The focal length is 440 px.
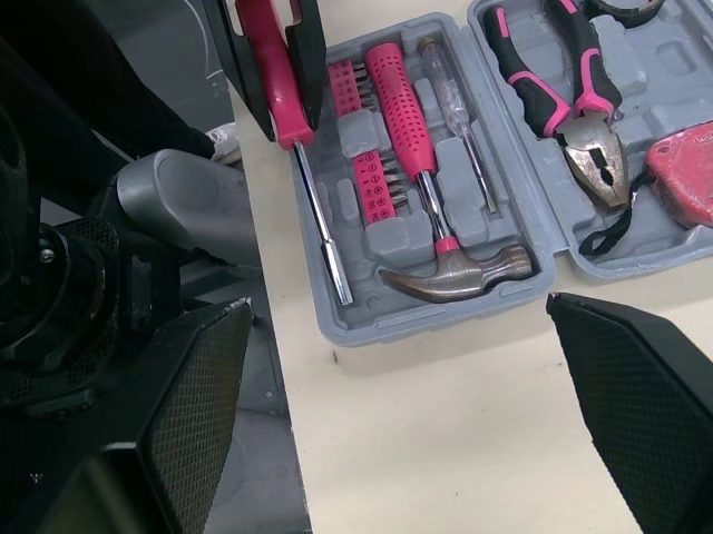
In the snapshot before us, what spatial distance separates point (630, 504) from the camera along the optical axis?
0.242ft

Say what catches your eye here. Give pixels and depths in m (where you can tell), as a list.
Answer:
- clear-handled tester (457, 124)
- hammer (446, 255): 0.223 m
- pink tape measure (680, 177): 0.206 m

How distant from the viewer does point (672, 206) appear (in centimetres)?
21.0

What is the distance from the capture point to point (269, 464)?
1.080 ft

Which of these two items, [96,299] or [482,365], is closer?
[482,365]

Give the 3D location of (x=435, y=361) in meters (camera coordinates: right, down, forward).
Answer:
(0.038, 0.047, 0.220)

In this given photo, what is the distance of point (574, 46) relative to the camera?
0.25m

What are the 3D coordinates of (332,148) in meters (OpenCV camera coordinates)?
(-0.016, -0.073, 0.269)

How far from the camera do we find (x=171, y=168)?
384 millimetres

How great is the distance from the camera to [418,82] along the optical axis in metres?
0.27

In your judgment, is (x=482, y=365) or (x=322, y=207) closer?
(x=482, y=365)

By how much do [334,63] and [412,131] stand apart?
0.271ft

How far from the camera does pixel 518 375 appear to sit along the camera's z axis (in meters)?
0.21

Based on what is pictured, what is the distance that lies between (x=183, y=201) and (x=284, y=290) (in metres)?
0.18

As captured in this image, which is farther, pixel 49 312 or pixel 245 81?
pixel 49 312

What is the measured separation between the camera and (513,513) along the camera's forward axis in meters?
0.19

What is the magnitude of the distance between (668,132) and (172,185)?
0.36 m

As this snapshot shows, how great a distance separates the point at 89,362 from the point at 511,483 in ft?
0.81
